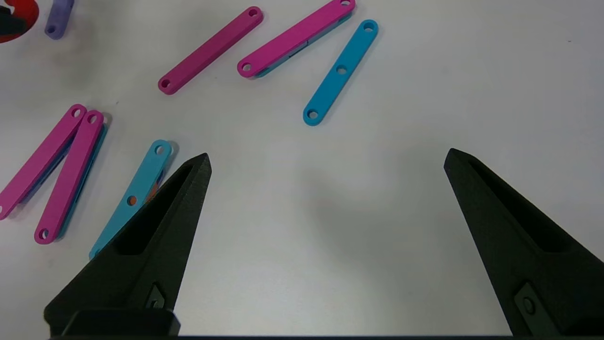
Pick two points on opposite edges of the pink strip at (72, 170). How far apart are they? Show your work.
Actual size ≈ 12.8 cm
Opposite edges: (42, 243), (98, 111)
Size in the image = √((98 - 42)² + (243 - 111)²) = 143 px
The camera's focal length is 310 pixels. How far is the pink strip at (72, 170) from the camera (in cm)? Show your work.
Distance = focal length · actual size / size in the image = 310 · 12.8 / 143 = 27.7 cm
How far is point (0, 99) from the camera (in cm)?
32.7
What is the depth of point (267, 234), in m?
0.255
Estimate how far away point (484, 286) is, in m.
0.226
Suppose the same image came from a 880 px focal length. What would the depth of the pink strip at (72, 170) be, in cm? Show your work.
Distance = focal length · actual size / size in the image = 880 · 12.8 / 143 = 78.8 cm
